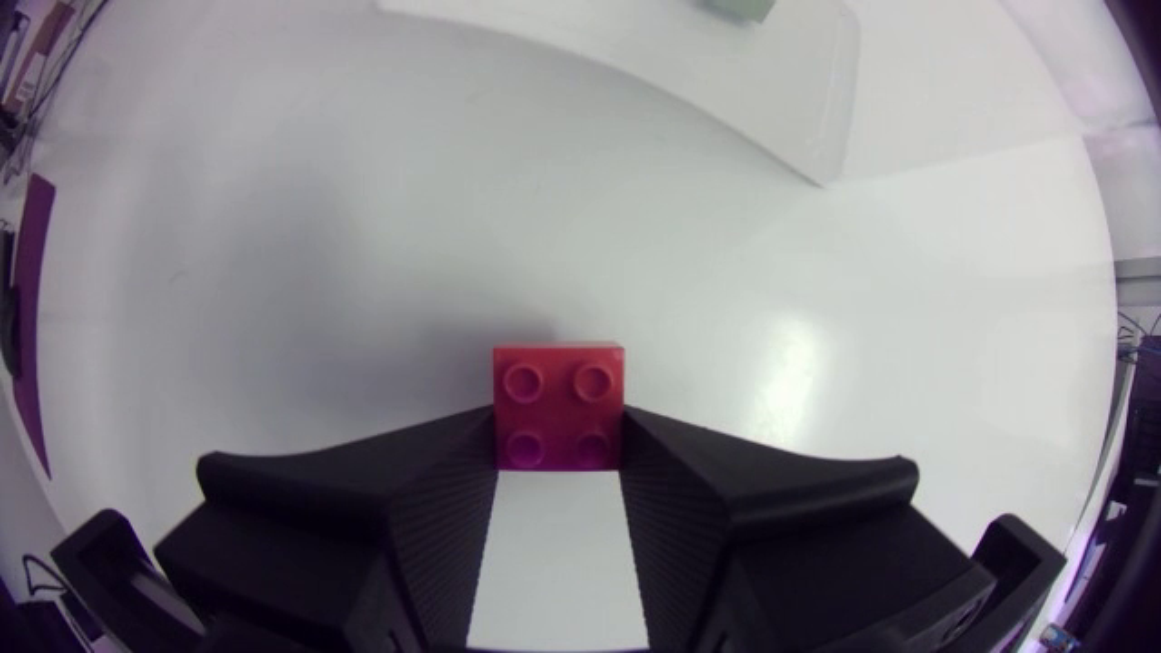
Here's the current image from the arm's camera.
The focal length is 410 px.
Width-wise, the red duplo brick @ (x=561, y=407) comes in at 3.1 cm.
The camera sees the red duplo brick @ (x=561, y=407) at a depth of 9.7 cm.
